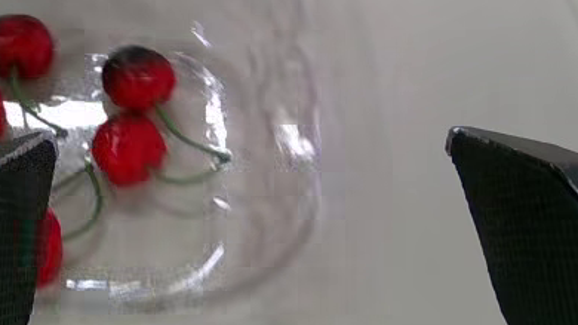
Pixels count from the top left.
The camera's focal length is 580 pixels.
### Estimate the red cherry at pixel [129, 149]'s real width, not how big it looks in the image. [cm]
2.8 centimetres.

